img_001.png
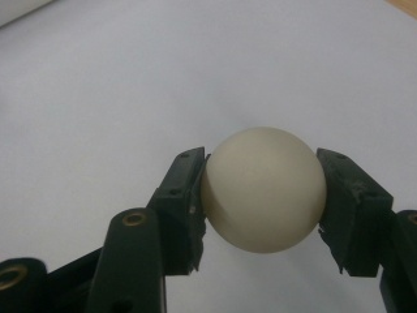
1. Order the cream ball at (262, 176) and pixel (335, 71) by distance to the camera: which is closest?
the cream ball at (262, 176)
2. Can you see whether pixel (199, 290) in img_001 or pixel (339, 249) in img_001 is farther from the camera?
pixel (199, 290) in img_001
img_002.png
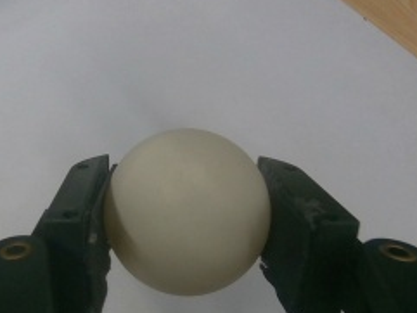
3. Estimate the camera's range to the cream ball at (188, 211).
7.5 cm
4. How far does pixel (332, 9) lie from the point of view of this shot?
34.4 cm
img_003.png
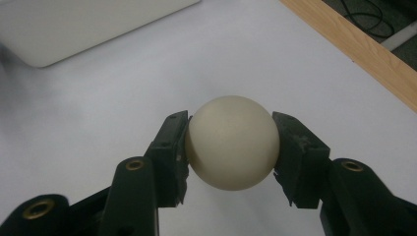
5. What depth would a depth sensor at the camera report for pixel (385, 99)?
29.3 cm
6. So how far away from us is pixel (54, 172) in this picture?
22.0 cm
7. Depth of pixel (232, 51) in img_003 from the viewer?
30.9 cm
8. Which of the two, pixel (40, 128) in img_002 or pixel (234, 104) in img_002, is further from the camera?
pixel (234, 104) in img_002
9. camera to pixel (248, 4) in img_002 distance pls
32.9 cm
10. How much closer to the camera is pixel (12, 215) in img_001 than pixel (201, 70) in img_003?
7.3 cm
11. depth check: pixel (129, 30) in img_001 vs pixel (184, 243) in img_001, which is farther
pixel (129, 30) in img_001
